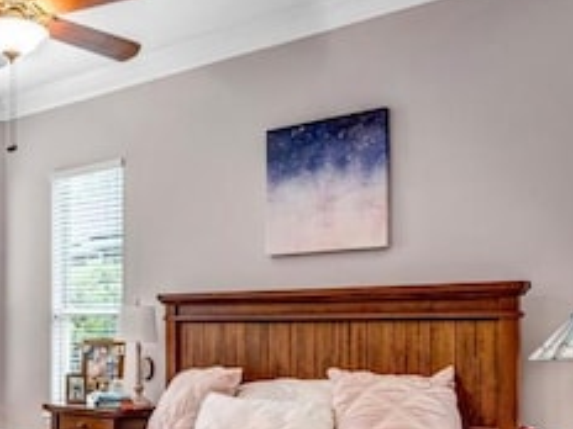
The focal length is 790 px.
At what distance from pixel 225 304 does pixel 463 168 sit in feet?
4.68

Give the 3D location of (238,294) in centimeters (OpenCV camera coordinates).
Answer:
(-28, 45, 443)

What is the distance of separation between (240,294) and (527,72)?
5.67 ft

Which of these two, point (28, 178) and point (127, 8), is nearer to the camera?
point (127, 8)

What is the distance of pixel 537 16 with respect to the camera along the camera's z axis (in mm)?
3958

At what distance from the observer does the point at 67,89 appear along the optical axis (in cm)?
556

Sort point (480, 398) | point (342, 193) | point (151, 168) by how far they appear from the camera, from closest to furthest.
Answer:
1. point (480, 398)
2. point (342, 193)
3. point (151, 168)

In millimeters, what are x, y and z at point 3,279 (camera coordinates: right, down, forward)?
(-2154, 481, 5794)

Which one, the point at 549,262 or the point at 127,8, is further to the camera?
the point at 127,8

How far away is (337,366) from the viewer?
4027mm

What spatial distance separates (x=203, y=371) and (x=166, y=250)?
103 cm

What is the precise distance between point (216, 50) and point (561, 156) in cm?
206

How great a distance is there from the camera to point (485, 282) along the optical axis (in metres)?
3.80

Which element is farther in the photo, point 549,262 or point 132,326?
point 132,326

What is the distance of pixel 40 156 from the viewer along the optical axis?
570cm

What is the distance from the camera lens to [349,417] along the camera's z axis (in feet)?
11.2

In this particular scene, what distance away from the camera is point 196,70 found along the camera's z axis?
16.3ft

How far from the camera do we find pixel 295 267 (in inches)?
175

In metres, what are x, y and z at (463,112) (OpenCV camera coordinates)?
(0.79, -0.45, 4.06)

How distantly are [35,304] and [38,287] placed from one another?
0.13 m

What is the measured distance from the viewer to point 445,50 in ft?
13.6

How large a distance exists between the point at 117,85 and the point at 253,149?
3.98 ft

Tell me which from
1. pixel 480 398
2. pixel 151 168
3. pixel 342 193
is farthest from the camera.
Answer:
pixel 151 168
